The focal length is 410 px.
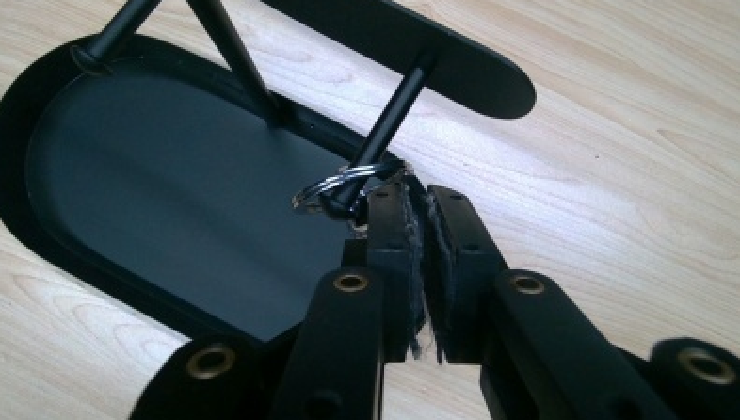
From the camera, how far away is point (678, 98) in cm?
29.3

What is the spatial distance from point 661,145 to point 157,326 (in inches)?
14.57

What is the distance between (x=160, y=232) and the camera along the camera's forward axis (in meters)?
0.275

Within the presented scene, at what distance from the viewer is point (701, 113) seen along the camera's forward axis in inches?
11.48

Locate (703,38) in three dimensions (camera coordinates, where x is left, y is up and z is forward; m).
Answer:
(-0.253, 0.130, 0.299)

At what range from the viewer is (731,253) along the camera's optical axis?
27.7 centimetres

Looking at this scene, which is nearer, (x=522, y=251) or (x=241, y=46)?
(x=241, y=46)

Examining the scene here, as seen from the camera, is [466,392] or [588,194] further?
[588,194]

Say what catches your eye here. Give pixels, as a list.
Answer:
- silver key ring (345, 181)

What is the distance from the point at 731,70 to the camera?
0.971 feet

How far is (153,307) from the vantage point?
26.6cm

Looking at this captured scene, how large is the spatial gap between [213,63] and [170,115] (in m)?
0.048

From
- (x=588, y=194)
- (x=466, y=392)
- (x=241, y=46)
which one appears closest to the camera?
(x=241, y=46)

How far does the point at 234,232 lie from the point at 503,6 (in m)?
0.255

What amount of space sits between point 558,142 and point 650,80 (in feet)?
0.290

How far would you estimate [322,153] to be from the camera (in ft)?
0.923

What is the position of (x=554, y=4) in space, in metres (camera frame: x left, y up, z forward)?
(-0.140, 0.156, 0.302)

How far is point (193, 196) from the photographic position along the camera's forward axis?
278 mm
